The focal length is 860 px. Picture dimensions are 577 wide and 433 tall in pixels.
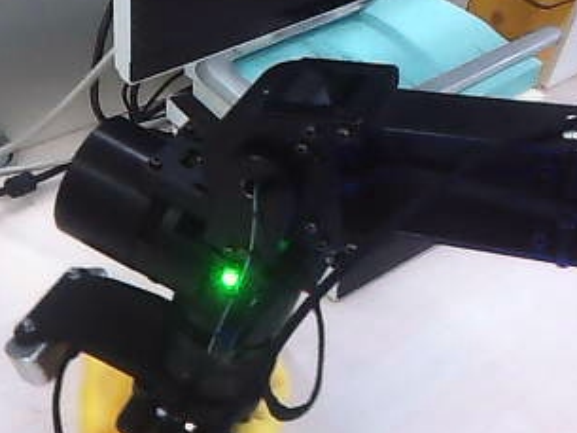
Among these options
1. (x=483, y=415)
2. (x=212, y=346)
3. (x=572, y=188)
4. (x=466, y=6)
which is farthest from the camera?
(x=466, y=6)

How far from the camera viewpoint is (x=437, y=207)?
1.002 feet

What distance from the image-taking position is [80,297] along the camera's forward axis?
0.45 meters

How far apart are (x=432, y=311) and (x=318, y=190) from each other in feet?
1.16

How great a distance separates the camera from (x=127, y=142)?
37.1cm

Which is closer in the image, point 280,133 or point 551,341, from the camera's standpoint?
point 280,133

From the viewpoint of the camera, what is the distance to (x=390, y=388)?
587mm

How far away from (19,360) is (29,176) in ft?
0.84

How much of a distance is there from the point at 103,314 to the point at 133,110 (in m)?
0.33

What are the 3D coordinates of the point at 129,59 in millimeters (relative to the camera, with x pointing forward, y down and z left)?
(489, -90, 91)

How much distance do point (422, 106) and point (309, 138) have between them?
4.5 cm

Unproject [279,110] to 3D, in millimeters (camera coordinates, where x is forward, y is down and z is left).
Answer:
(318, -39, 4)

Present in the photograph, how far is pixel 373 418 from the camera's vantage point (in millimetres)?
568

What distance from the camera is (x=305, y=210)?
32.2 cm

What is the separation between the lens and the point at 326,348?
1.986 ft

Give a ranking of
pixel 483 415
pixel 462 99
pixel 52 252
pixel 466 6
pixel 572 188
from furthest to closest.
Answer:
1. pixel 466 6
2. pixel 52 252
3. pixel 483 415
4. pixel 462 99
5. pixel 572 188

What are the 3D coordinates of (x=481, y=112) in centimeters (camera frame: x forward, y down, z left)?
(31.2, -3.8, -7.0)

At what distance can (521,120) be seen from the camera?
30.7 cm

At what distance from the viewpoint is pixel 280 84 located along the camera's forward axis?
0.33 meters

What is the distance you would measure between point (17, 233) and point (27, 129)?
10.5 cm

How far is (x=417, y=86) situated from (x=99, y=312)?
0.35 meters

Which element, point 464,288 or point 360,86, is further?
point 464,288

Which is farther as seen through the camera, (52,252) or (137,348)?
(52,252)
